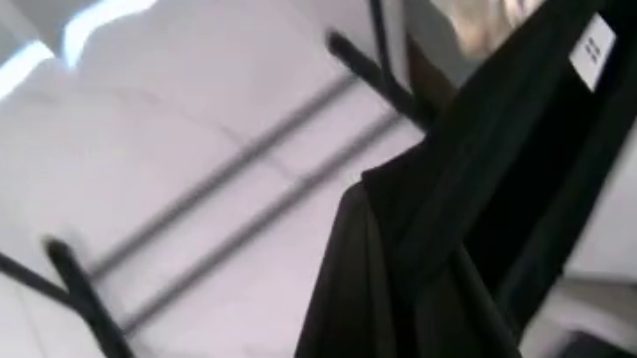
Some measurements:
The distance between the lens and the spot at pixel 125,256 is 111.7 centimeters.
The spot at pixel 20,84 lies at roughly 141.6 centimeters from the camera.
Looking at the spot at pixel 263,23 and the spot at pixel 460,25, the camera sits closer to the spot at pixel 460,25.
